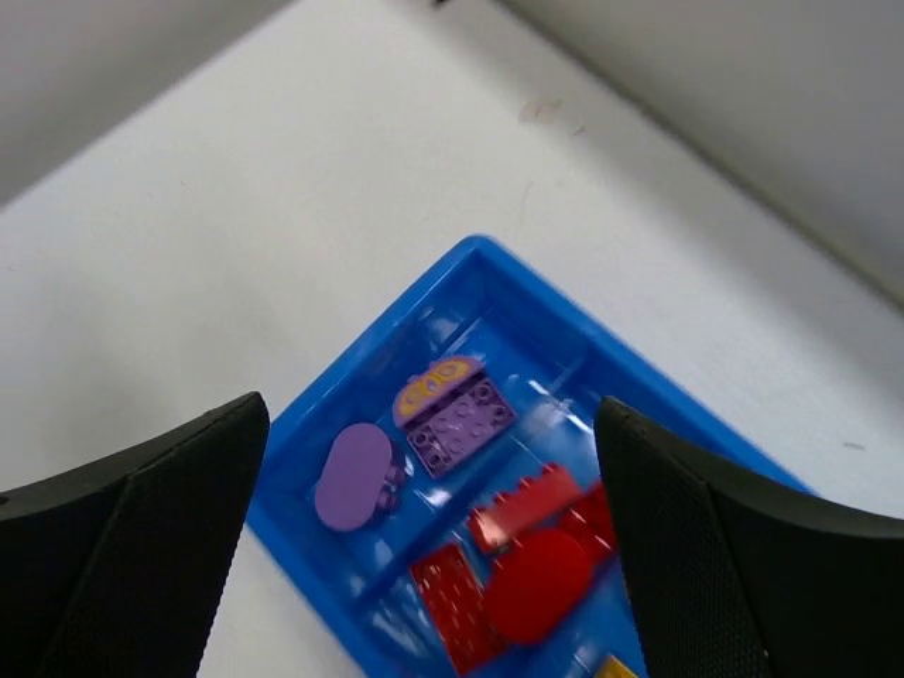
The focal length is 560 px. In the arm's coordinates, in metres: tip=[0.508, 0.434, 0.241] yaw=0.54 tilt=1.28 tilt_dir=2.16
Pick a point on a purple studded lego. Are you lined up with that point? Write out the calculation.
Purple studded lego: pixel (449, 410)
Spot straight below the gripper: (492, 498)
Error right in the image ≈ -0.025 m
Error up in the image ≈ 0.051 m
Image right, in the arm's axes = (cos(yaw), sin(yaw)) = (cos(0.54), sin(0.54)) = (0.858, 0.514)
Image up, in the arm's axes = (-sin(yaw), cos(yaw)) = (-0.514, 0.858)
Move = error right · image right + error up · image up = -0.025 · (0.858, 0.514) + 0.051 · (-0.514, 0.858) = (-0.048, 0.031) m
New position = tip + move = (0.508, 0.434) + (-0.048, 0.031) = (0.460, 0.465) m
Distance to move = √((-0.048)² + 0.031²) = 0.057 m
Lined up (within 0.02 m)? 0.057 ≥ 0.02, so no
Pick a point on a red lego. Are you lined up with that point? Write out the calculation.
Red lego: pixel (538, 497)
Spot straight below the gripper: (492, 498)
Error right in the image ≈ 0.026 m
Error up in the image ≈ -0.002 m
Image right, in the arm's axes = (cos(yaw), sin(yaw)) = (cos(0.54), sin(0.54)) = (0.858, 0.514)
Image up, in the arm's axes = (-sin(yaw), cos(yaw)) = (-0.514, 0.858)
Move = error right · image right + error up · image up = 0.026 · (0.858, 0.514) + (-0.002) · (-0.514, 0.858) = (0.023, 0.012) m
New position = tip + move = (0.508, 0.434) + (0.023, 0.012) = (0.531, 0.446) m
Distance to move = √(0.023² + 0.012²) = 0.026 m
Lined up (within 0.02 m)? 0.026 ≥ 0.02, so no
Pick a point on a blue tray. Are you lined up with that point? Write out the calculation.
Blue tray: pixel (478, 304)
Spot straight below the gripper: (492, 498)
Error right in the image ≈ -0.006 m
Error up in the image ≈ 0.118 m
Image right, in the arm's axes = (cos(yaw), sin(yaw)) = (cos(0.54), sin(0.54)) = (0.858, 0.514)
Image up, in the arm's axes = (-sin(yaw), cos(yaw)) = (-0.514, 0.858)
Move = error right · image right + error up · image up = -0.006 · (0.858, 0.514) + 0.118 · (-0.514, 0.858) = (-0.066, 0.098) m
New position = tip + move = (0.508, 0.434) + (-0.066, 0.098) = (0.442, 0.532) m
Distance to move = √((-0.066)² + 0.098²) = 0.118 m
Lined up (within 0.02 m)? 0.118 ≥ 0.02, so no
